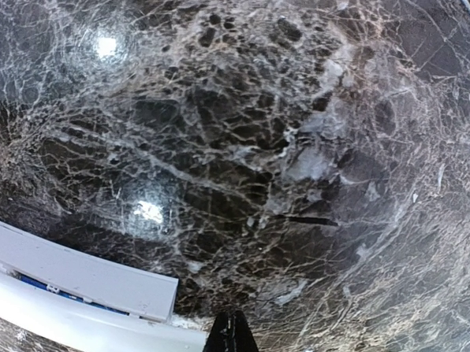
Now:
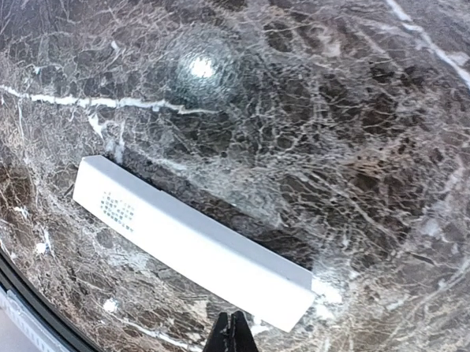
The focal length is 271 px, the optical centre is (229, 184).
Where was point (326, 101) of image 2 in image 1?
[68, 11]
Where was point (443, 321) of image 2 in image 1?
[382, 300]
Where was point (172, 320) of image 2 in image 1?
[39, 344]
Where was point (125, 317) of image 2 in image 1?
[9, 346]
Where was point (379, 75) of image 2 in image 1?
out of view
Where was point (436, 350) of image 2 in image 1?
[382, 333]
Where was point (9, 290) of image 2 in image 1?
out of view
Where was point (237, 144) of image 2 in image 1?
out of view
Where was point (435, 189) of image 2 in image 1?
[300, 92]
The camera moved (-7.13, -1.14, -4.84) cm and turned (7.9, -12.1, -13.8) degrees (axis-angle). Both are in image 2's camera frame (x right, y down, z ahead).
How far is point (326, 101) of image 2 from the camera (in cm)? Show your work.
In image 1: (68, 11)
Lens distortion: too large to triangulate
Estimated depth ≈ 12.6 cm
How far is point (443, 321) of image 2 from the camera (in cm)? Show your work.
In image 1: (382, 300)
Lens distortion: too large to triangulate
Estimated depth ≈ 12.2 cm
